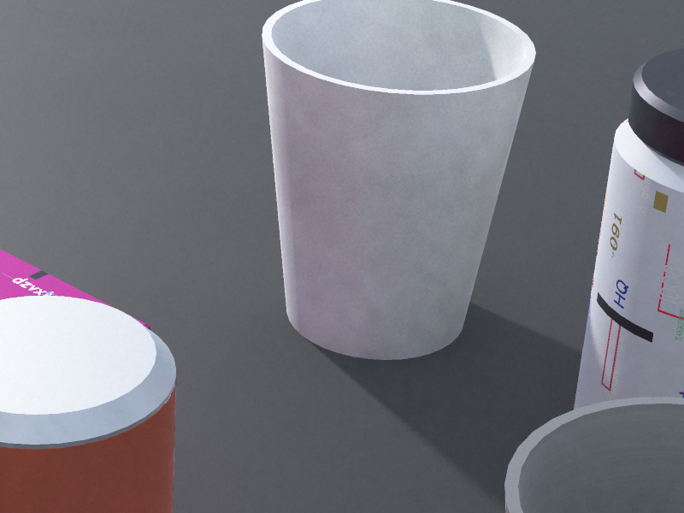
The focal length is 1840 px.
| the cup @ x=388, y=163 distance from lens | 581 mm |
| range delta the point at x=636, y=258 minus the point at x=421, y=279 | -106 mm |
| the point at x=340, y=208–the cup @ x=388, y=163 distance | 25 mm |
